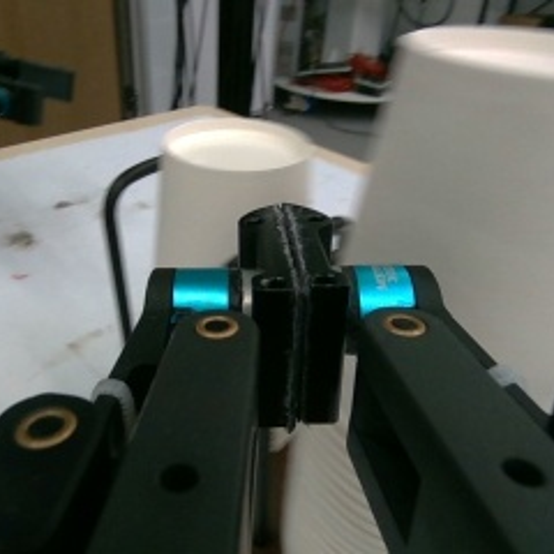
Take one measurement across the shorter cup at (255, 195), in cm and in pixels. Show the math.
Actual span ≈ 5.6 cm
Edges: (160, 190), (308, 198)
Span in the image = √((308 − 160)² + (198 − 190)²) = 148 px
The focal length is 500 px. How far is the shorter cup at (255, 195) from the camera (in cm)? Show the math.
Distance from the camera = focal length × actual span ÷ span in the image = 500 × 5.6 ÷ 148 = 18.9 cm
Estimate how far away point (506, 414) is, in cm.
5.5
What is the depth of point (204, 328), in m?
0.073
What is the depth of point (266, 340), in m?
0.084
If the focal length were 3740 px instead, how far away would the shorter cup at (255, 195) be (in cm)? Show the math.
Distance from the camera = focal length × actual span ÷ span in the image = 3740 × 5.6 ÷ 148 = 141.5 cm
